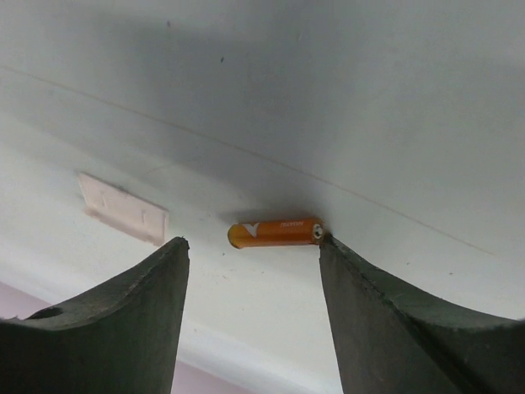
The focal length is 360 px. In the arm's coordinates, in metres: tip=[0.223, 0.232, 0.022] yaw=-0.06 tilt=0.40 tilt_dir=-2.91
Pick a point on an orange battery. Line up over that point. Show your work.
Orange battery: pixel (304, 231)
Spot straight below the gripper: (258, 239)
Gap right in the image ≈ 0.018 m
Gap up in the image ≈ 0.013 m
Image right, in the arm's axes = (cos(yaw), sin(yaw)) = (cos(-0.06), sin(-0.06)) = (0.998, -0.060)
Image up, in the arm's axes = (-sin(yaw), cos(yaw)) = (0.060, 0.998)
Move = gap right × image right + gap up × image up = 0.018 × (0.998, -0.060) + 0.013 × (0.060, 0.998) = (0.019, 0.012) m
Goal = tip + move = (0.223, 0.232) + (0.019, 0.012) = (0.242, 0.244) m
Distance to move = √(0.019² + 0.012²) = 0.022 m
Lined up before the move (within 0.02 m)? 0.022 ≥ 0.02, so no
